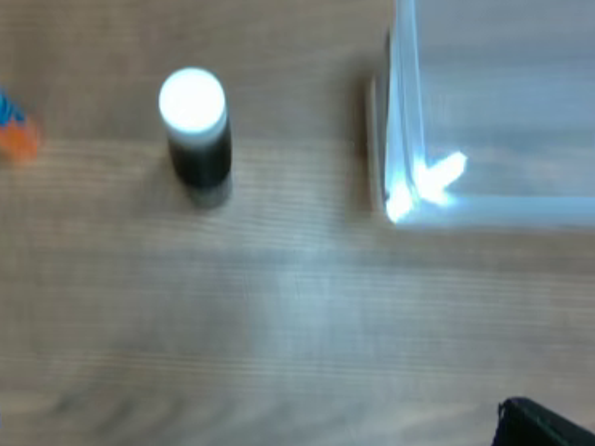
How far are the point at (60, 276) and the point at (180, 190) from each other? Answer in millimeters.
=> 93 millimeters.
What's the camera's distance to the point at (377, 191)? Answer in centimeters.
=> 34.3 centimeters.
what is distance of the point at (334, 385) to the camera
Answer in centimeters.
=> 31.8 centimeters.
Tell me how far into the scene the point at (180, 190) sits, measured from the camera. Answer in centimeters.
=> 33.0 centimeters.
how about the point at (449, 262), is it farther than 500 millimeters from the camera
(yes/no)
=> No.
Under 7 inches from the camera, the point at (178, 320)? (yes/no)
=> No.
